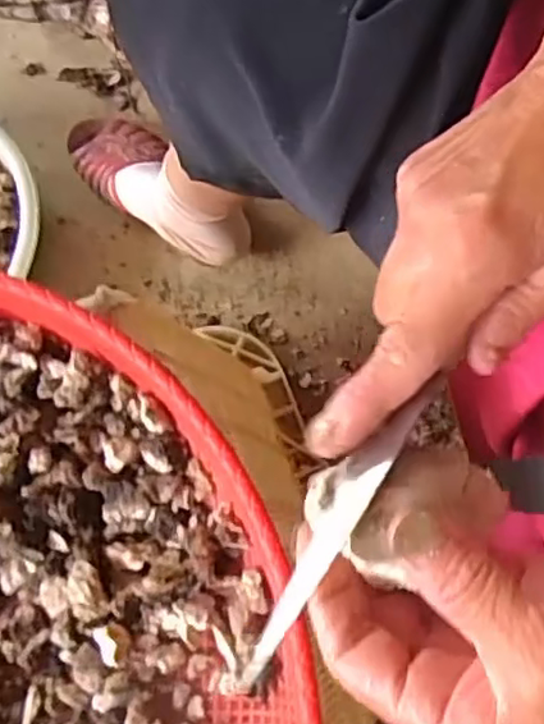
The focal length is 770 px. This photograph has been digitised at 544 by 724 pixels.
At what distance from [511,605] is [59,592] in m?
0.277

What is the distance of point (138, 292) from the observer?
816 millimetres

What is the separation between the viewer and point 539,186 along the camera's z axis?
8.84 inches

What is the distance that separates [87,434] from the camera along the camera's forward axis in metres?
0.443

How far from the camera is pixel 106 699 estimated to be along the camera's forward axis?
41.9 centimetres

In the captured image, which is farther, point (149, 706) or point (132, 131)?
point (132, 131)

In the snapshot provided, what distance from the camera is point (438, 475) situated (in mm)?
243

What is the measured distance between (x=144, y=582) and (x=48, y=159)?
0.595m

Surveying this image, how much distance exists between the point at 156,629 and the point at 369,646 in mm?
202

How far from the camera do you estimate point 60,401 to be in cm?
44.0

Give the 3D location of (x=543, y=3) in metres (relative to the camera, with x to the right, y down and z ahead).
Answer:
(0.131, -0.174, 0.342)

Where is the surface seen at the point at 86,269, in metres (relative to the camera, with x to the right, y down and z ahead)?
(-0.190, -0.102, 0.831)

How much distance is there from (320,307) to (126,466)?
0.382 metres

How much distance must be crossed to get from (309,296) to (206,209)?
0.512 feet

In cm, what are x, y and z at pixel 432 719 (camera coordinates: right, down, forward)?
(4.8, 10.2, 22.8)

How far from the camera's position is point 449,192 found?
0.239 m

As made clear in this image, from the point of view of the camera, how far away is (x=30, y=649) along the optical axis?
1.440 feet

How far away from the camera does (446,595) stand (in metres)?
0.224

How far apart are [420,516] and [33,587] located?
277mm

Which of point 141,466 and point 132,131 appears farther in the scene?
point 132,131
